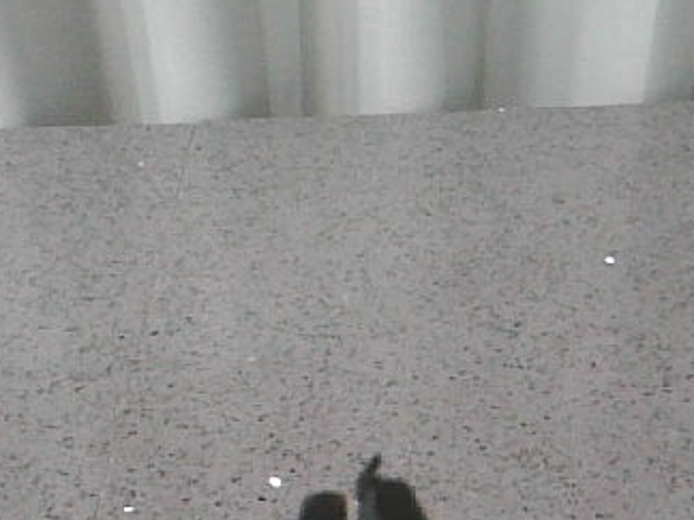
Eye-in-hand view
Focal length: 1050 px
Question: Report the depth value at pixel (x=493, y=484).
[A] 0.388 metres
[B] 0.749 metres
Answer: [A]

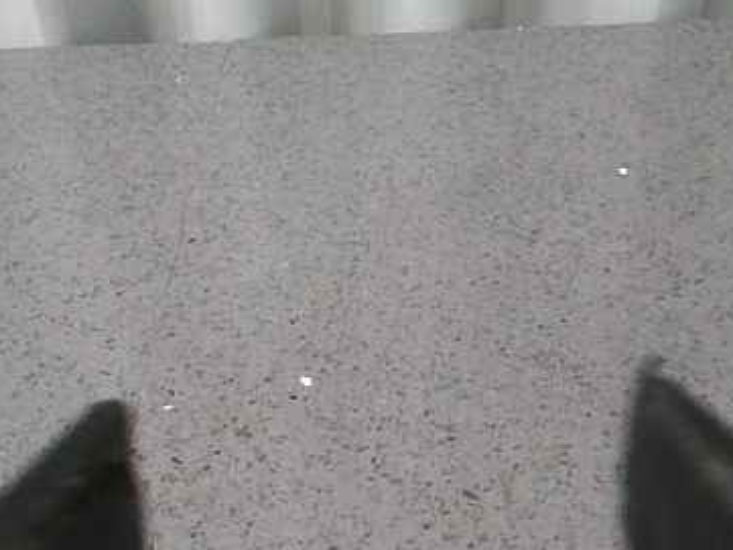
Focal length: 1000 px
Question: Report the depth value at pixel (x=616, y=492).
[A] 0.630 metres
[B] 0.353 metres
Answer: [B]

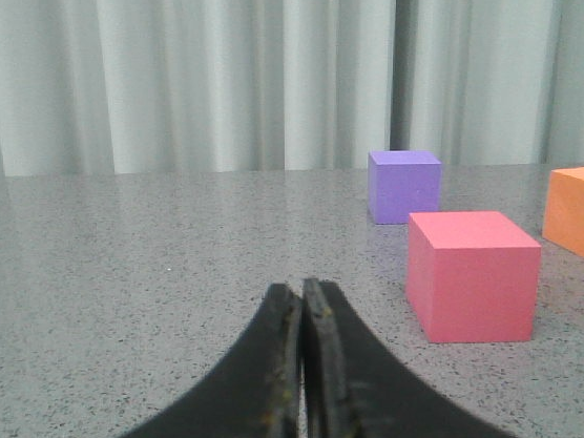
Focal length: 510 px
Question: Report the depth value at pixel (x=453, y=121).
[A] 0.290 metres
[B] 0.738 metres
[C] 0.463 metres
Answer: [B]

